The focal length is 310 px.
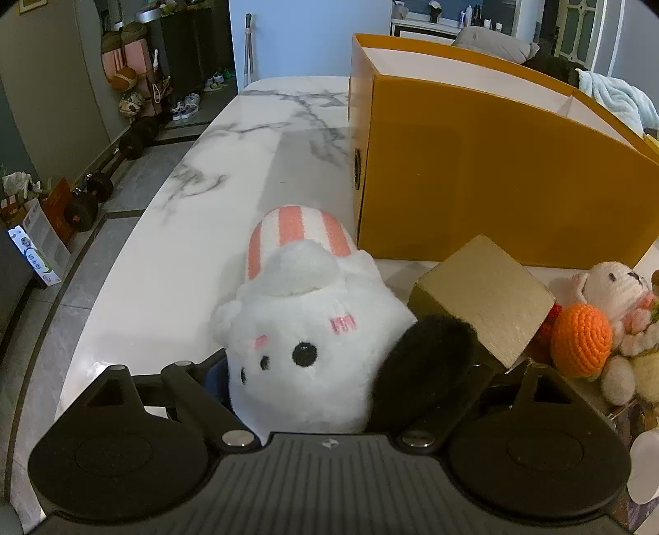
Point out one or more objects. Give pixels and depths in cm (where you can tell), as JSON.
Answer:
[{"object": "orange crochet ball", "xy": [581, 338], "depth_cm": 11.7}, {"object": "gold cube box", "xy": [486, 296], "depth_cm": 12.2}, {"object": "white crochet bear", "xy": [614, 284]}, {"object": "white plush", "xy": [305, 329], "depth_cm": 9.2}]

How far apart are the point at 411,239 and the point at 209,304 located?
0.124 m

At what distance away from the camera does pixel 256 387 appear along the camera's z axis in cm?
9.3

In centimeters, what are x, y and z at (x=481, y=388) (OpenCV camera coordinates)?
(4.4, 3.4, 7.8)

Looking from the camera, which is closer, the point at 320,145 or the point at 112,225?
the point at 320,145

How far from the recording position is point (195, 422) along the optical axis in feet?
0.216

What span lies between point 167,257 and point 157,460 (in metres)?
0.170

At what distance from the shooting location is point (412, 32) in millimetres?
1183

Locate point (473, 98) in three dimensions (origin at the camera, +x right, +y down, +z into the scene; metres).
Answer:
(0.062, -0.077, 0.107)

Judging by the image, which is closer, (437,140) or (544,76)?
(437,140)

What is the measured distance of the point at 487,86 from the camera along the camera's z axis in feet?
0.827

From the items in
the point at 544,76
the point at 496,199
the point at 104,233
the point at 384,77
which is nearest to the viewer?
the point at 384,77

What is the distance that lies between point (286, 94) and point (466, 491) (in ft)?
1.520

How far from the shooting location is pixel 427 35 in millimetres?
1179

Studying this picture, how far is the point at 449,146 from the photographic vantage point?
0.419 feet

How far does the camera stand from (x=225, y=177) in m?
0.247

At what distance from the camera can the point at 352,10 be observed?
1.126 metres
